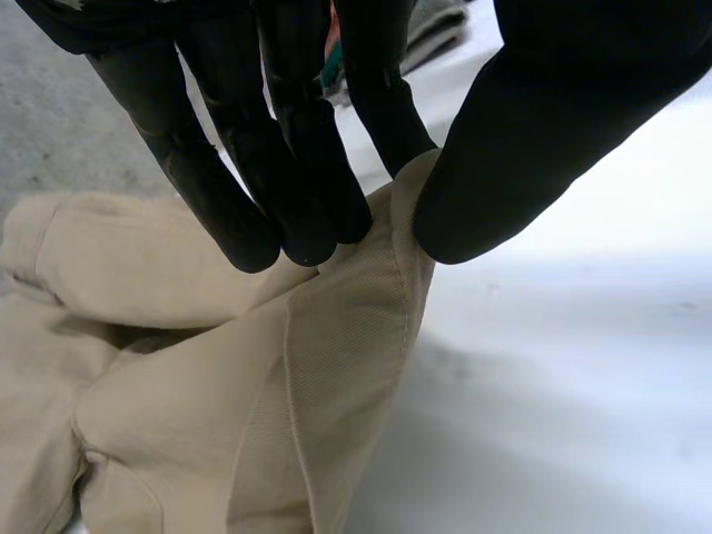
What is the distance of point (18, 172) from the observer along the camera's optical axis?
62.4cm

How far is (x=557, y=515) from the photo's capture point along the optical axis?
15.5 centimetres

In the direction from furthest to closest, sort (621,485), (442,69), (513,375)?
(442,69) > (513,375) > (621,485)

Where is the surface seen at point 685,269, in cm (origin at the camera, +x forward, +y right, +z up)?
(18.7, 14.2, 0.0)

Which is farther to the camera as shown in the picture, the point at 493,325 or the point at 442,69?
the point at 442,69

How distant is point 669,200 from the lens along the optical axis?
21.5 centimetres

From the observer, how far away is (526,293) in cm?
22.5

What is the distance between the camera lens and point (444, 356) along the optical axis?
22.6 centimetres

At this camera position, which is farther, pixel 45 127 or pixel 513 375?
pixel 45 127

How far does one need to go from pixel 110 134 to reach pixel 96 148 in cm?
3.6

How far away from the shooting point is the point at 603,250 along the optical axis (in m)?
0.216

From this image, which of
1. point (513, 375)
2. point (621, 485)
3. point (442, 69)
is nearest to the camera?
point (621, 485)

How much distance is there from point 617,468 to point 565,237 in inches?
4.78

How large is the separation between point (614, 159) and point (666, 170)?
0.031 meters

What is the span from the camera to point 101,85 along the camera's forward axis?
2.324ft

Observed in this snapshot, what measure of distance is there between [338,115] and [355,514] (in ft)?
1.723

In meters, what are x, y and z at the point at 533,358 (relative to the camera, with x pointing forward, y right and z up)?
(0.199, 0.081, -0.040)

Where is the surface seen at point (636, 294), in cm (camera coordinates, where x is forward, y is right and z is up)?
(19.2, 12.4, -1.0)

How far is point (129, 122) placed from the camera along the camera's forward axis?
74.1 centimetres

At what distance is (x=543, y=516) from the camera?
6.20 inches

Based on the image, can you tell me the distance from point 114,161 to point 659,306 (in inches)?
30.82

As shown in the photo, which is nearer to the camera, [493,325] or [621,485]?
[621,485]

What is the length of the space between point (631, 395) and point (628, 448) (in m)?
0.021
